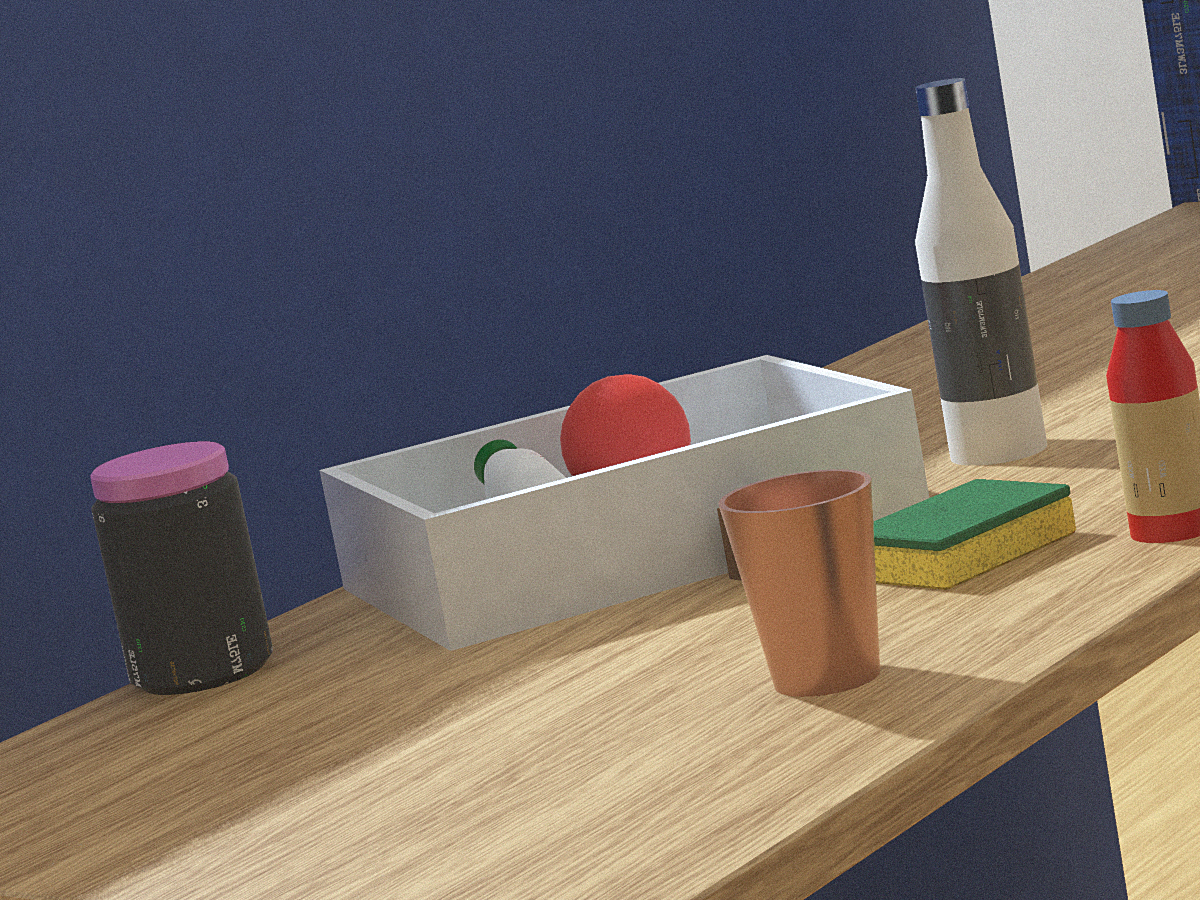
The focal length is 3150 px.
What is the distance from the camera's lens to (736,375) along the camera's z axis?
197.7 centimetres

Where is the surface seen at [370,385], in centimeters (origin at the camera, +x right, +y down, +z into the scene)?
(-16.0, -4.5, 219.3)

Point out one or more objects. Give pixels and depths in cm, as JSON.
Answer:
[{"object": "sponge", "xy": [969, 531], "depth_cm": 166.9}, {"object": "jar", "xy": [180, 568], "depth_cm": 171.8}]

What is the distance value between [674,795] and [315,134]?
0.857 meters

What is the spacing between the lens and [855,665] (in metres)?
1.519

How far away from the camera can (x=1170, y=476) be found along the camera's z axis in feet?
5.465

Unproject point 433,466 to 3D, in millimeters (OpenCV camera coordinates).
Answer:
(-101, 10, 1911)

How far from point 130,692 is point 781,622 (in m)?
0.433

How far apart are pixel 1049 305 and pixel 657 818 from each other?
1080mm

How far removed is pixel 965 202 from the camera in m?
1.892

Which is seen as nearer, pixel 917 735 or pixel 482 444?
pixel 917 735

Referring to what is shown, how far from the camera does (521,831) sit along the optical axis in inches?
55.25

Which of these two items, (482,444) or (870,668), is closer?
(870,668)

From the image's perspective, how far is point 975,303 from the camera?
1.897 meters

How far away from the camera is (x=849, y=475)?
5.064 ft

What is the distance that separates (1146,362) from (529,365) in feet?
2.457

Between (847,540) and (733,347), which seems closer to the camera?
(847,540)

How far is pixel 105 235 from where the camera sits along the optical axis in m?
2.005
